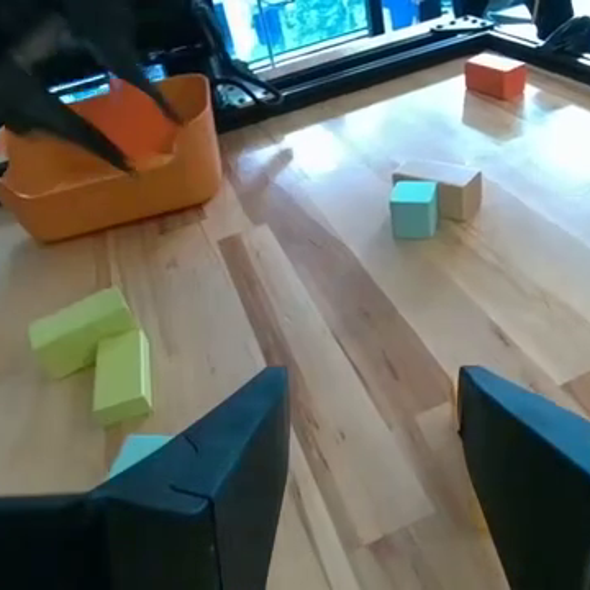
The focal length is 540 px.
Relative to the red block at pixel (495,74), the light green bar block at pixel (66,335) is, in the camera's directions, 329mm to the left, 248mm down and 211mm back.
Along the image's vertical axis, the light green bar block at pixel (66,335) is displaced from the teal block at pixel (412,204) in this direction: down.
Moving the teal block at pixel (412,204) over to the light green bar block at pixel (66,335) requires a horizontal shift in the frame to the left.
